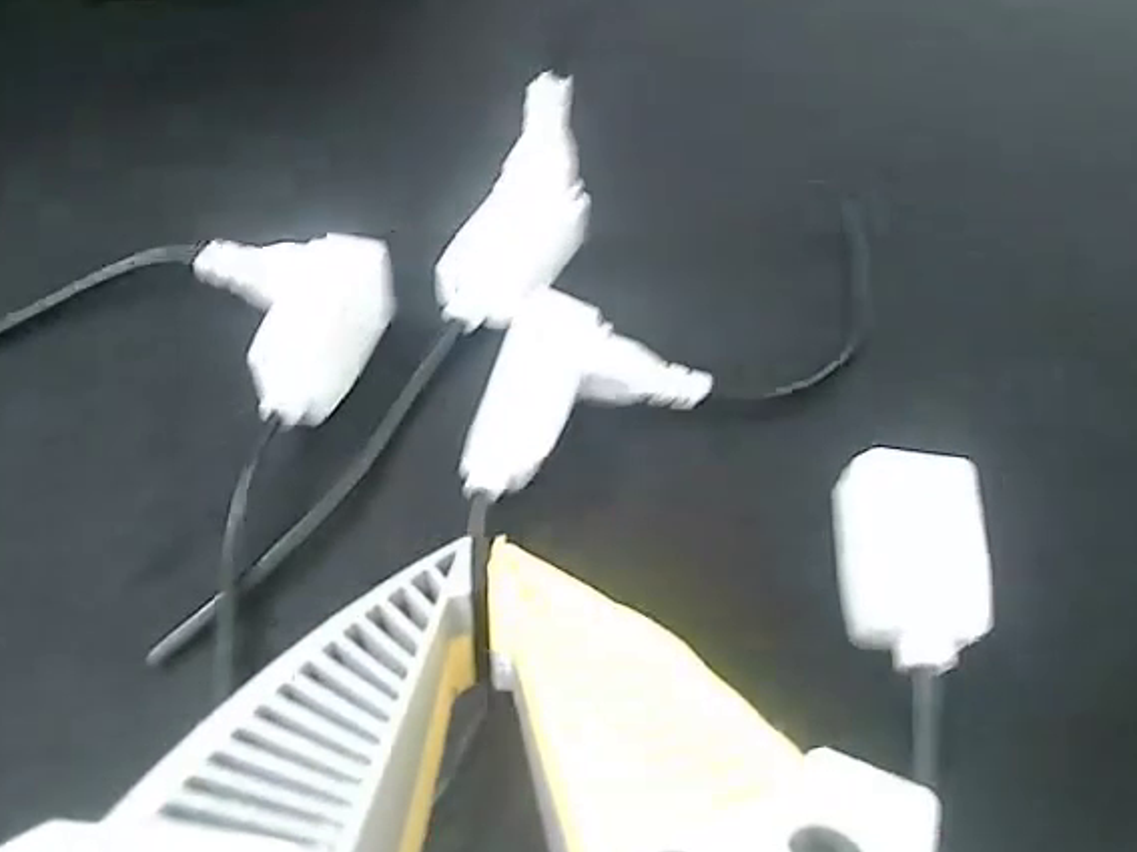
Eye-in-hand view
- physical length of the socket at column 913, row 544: 5.8 cm
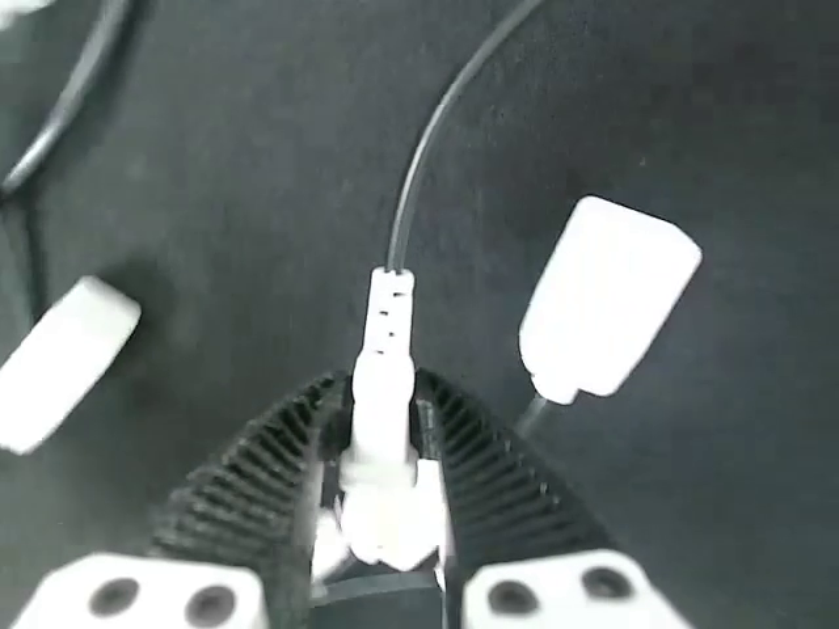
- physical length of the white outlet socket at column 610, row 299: 6.0 cm
